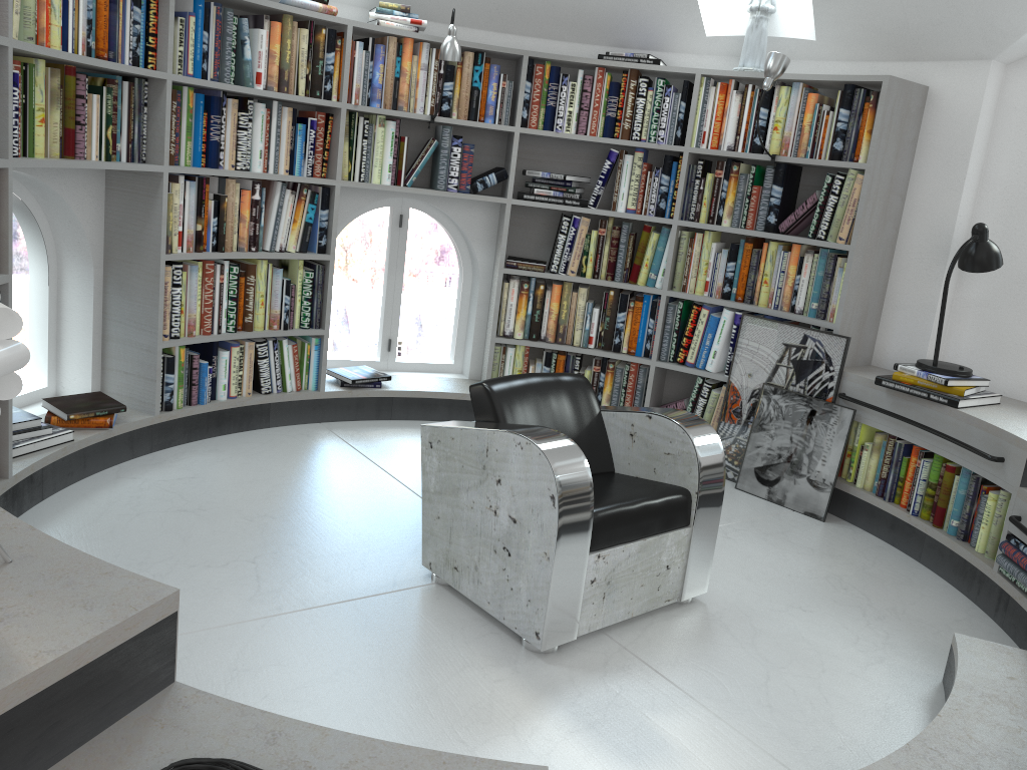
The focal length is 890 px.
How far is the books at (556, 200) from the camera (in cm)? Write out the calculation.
Edge pixels: (516, 195), (587, 204)
Physical size ≈ 40.0 cm
Size in pixels = √((587 − 516)² + (204 − 195)²) = 72 px
Distance from the camera = focal length × physical size ÷ size in pixels = 890 × 40.0 ÷ 72 = 494.4 cm
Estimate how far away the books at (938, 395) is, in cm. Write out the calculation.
Edge pixels: (875, 383), (999, 403)
Physical size ≈ 55.9 cm
Size in pixels = √((999 − 875)² + (403 − 383)²) = 126 px
Distance from the camera = focal length × physical size ÷ size in pixels = 890 × 55.9 ÷ 126 = 394.8 cm
